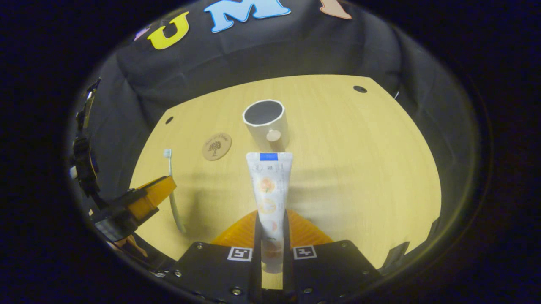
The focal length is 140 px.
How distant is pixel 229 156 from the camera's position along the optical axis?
0.311 meters

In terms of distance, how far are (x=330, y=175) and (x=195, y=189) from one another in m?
0.297

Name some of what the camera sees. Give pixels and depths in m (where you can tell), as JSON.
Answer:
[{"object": "toothbrush", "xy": [175, 213]}, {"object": "white toothpaste tube", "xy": [267, 190], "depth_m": 0.116}, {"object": "white cup", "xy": [265, 122]}]

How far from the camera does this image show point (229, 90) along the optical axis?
1.741ft

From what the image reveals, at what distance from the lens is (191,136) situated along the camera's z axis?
0.390 m

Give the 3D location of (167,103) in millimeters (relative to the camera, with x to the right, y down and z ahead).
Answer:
(-651, -371, 601)

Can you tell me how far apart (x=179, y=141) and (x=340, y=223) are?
20.35 inches

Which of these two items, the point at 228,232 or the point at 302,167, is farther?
the point at 302,167

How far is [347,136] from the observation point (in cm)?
27.3

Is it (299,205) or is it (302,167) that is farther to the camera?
(302,167)

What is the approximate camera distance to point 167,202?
26.8 cm

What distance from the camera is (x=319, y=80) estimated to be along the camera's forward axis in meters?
0.442

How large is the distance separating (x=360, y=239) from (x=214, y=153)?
1.248 ft

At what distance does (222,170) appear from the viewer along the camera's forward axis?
292mm

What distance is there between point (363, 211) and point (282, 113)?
0.243 meters

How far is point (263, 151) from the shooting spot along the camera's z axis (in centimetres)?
29.2

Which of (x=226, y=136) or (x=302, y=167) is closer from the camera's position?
(x=302, y=167)

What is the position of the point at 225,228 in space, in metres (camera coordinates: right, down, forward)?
(-0.089, 0.159, 0.217)
